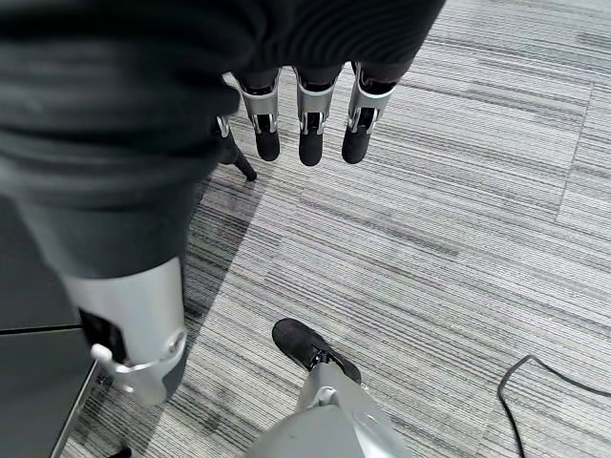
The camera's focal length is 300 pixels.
How far does the point at (476, 427) lie from the point of view of this shot? No need to be exact.
49 centimeters
Which sits closer to the camera, the point at (108, 288) or the point at (454, 103), in this frame?
the point at (108, 288)
Estimate how far from the lens the point at (583, 352) is. No need to be exact.
48 centimeters
dist the point at (583, 352) to the point at (364, 224)? No need to be exact.
40 centimeters
